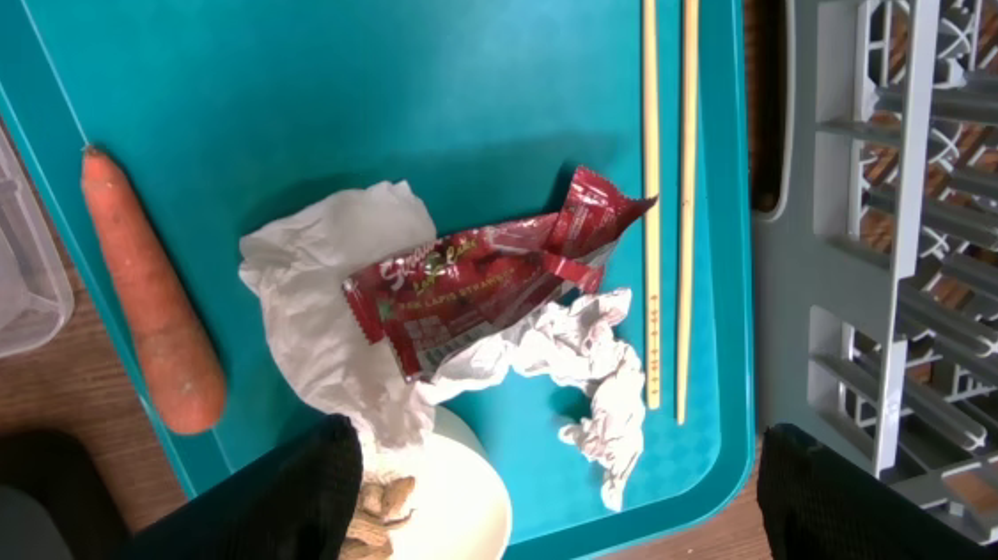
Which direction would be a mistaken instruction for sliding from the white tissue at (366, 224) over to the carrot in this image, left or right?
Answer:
right
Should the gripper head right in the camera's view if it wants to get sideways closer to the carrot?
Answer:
no
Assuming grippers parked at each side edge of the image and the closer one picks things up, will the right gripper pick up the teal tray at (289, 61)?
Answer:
no
